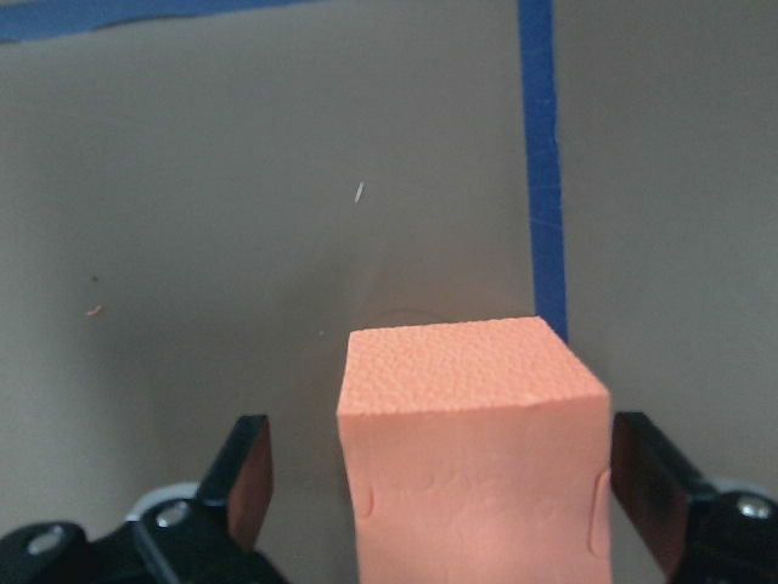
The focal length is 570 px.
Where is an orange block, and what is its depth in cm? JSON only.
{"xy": [474, 425], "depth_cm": 12.0}
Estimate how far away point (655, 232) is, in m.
0.173
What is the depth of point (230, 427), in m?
0.183
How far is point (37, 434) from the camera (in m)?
0.182
